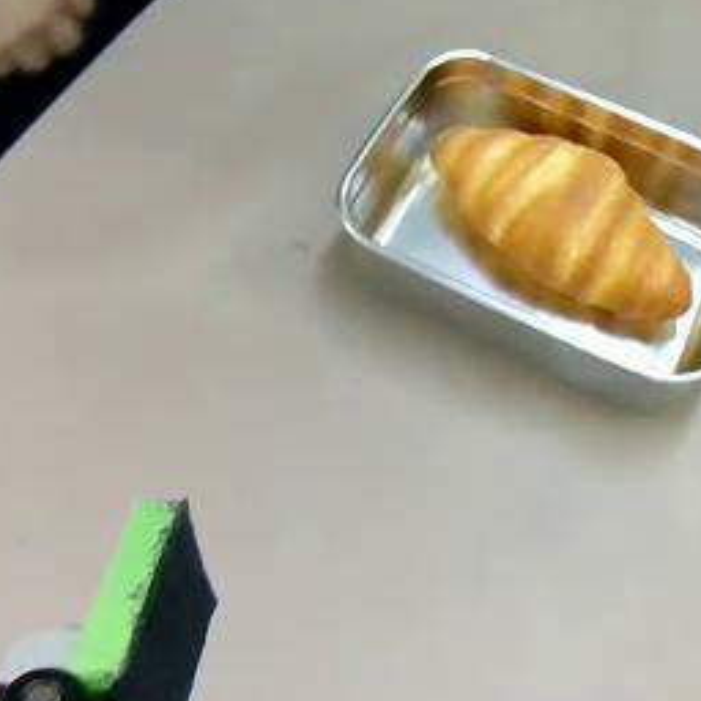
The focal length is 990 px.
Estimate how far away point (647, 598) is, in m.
0.397
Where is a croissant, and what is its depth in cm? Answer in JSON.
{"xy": [549, 201], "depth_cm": 45.7}
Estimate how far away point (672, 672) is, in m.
0.379
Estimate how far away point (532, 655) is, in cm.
38.0
